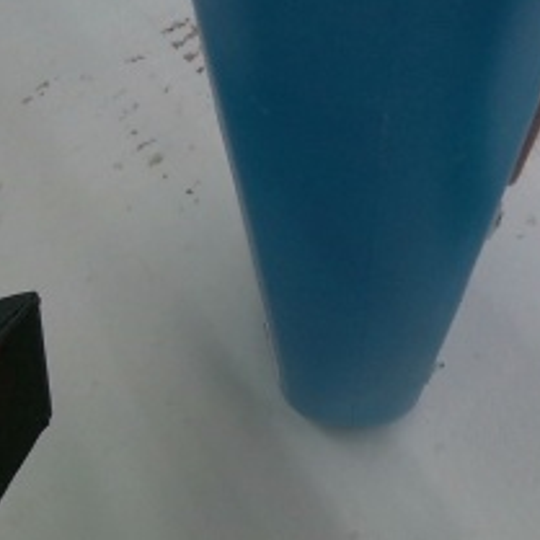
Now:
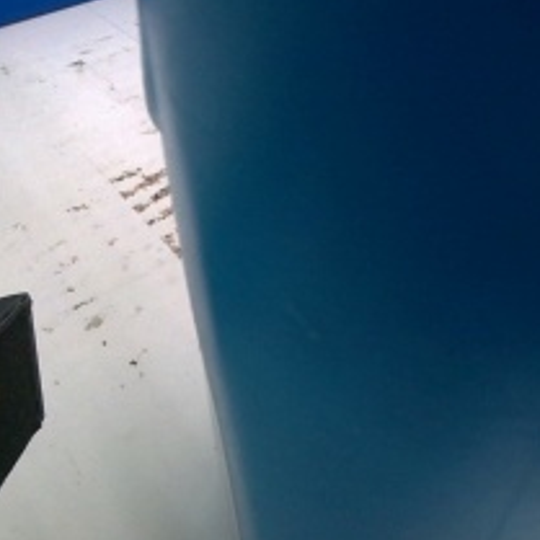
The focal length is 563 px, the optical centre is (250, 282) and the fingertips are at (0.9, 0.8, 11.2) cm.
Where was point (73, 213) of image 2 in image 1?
[131, 63]
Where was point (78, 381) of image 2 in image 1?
[146, 206]
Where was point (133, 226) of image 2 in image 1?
[184, 73]
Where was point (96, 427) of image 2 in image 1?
[163, 242]
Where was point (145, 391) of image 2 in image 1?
[200, 214]
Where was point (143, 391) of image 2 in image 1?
[198, 214]
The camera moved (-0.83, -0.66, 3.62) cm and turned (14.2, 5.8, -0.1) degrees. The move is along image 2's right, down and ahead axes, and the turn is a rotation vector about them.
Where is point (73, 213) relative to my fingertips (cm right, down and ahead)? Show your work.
Same point in image 1: (131, 63)
Lens distortion: small
With the camera's turn undone = (131, 63) rotated by (-14.2, -5.8, 0.1) degrees = (79, 209)
Disparity in x = 79 - 73 = 6 px, too small to triangulate
Depth by eye ≈ 23.0 cm
Right of the camera = (x - centre x) · depth / focal length = (73 - 250) · 23.0 / 563 = -7.2 cm
Down from the camera = (y - centre y) · depth / focal length = (213 - 282) · 23.0 / 563 = -2.8 cm
From the fingertips = (right, down, depth) - fingertips = (-7.2, -2.8, 23.0) - (0.9, 0.8, 11.2) = (-8.1, -3.6, 11.8) cm
If I closed now, would that point be between the fingertips? no
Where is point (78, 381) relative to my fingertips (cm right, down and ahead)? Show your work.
Same point in image 1: (146, 206)
Lens distortion: small
With the camera's turn undone = (146, 206) rotated by (-14.2, -5.8, 0.1) degrees = (86, 346)
Disparity in y = 346 - 381 = -35 px
Pixels from centre = 346 - 282 = 64 px
Depth = (focal length · move down - pixels from centre · move ahead) / disparity = (563 · (-0.66) - 64 · 3.62) / (-35) = (-371.58 - 231.68) / (-35) = -603.26 / (-35) = 17.2 cm
Right of the camera = (x - centre x) · depth / focal length = (78 - 250) · 17.2 / 563 = -5.3 cm
Down from the camera = (y - centre y) · depth / focal length = (381 - 282) · 17.2 / 563 = 3.0 cm
From the fingertips = (right, down, depth) - fingertips = (-5.3, 3.0, 17.2) - (0.9, 0.8, 11.2) = (-6.2, 2.2, 6.0) cm
If I closed now, would that point be between the fingertips? no
